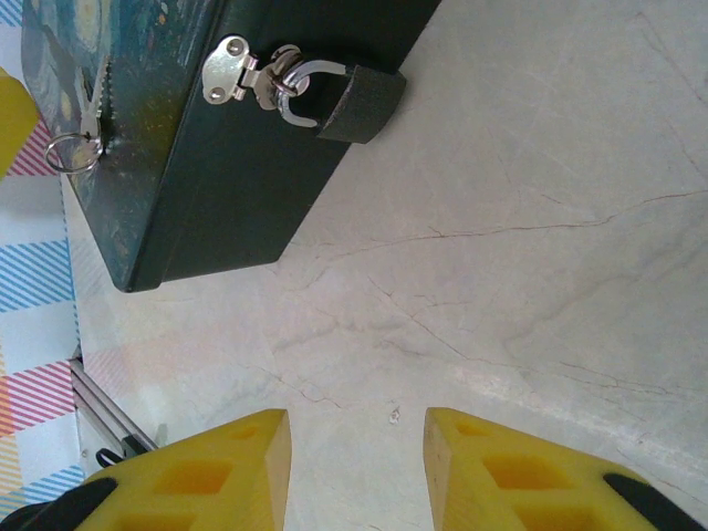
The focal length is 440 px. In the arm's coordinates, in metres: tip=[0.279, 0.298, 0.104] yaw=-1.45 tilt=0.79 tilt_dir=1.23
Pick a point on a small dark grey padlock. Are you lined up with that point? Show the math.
Small dark grey padlock: pixel (367, 104)
Going straight down, the gripper lands at: (523, 334)
Error right in the picture ≈ -0.052 m
Error up in the picture ≈ 0.086 m
Picture right, in the arm's axes = (cos(yaw), sin(yaw)) = (cos(-1.45), sin(-1.45)) = (0.121, -0.993)
Picture up, in the arm's axes = (-sin(yaw), cos(yaw)) = (0.993, 0.121)
Move = error right · picture right + error up · picture up = -0.052 · (0.121, -0.993) + 0.086 · (0.993, 0.121) = (0.079, 0.062) m
Goal = tip + move = (0.279, 0.298) + (0.079, 0.062) = (0.358, 0.360) m
Length of the move = √(0.079² + 0.062²) = 0.100 m
Lined up (within 0.02 m)? 0.100 ≥ 0.02, so no
